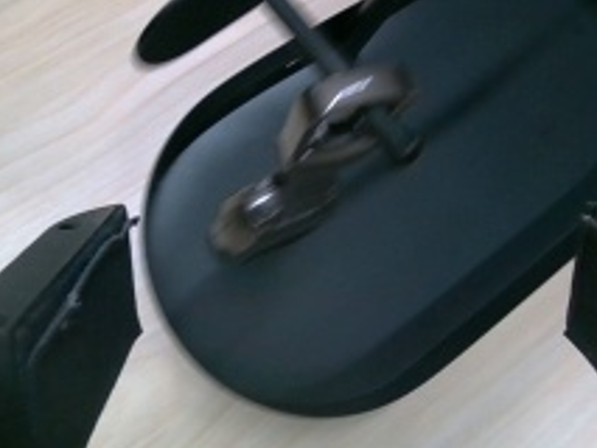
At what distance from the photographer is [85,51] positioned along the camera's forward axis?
0.911 ft

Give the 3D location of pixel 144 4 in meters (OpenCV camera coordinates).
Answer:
(-0.074, -0.106, 0.287)

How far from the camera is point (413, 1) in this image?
311mm

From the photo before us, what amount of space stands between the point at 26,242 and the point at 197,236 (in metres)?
0.072

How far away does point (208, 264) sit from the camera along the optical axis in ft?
0.892

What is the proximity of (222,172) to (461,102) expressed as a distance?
0.417 feet

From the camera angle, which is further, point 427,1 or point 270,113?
point 427,1

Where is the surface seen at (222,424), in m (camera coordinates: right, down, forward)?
(-0.032, 0.086, 0.264)

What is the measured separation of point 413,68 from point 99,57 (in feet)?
0.502

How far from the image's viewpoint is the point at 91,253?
83mm

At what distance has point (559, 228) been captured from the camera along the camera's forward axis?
0.309 meters

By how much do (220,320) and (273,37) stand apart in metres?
0.139

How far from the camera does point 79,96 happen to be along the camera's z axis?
0.899 ft

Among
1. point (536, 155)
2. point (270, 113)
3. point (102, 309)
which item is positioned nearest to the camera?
point (102, 309)

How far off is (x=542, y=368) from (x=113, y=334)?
0.259 meters

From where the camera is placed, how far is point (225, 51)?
0.956 feet

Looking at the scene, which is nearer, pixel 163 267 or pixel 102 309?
pixel 102 309

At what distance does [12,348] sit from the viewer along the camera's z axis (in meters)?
0.063

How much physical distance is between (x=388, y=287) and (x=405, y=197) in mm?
44

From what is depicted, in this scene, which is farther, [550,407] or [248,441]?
[550,407]

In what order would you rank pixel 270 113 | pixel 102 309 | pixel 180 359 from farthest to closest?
pixel 270 113 > pixel 180 359 > pixel 102 309

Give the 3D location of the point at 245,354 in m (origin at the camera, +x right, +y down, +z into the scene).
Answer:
(-0.023, 0.057, 0.270)

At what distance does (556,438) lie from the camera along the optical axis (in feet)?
0.960
